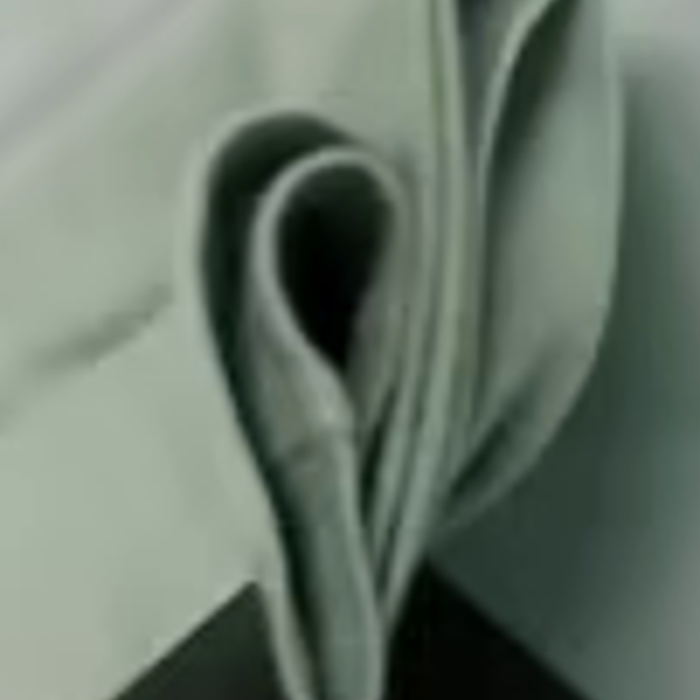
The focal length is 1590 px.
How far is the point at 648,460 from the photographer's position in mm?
179

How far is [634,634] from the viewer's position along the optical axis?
186mm

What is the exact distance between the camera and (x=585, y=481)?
0.598ft

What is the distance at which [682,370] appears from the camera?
17.4 centimetres

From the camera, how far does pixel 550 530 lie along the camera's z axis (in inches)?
7.33

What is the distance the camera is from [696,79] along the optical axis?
16.7cm

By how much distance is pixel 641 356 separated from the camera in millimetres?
175

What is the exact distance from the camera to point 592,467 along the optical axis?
0.181 m
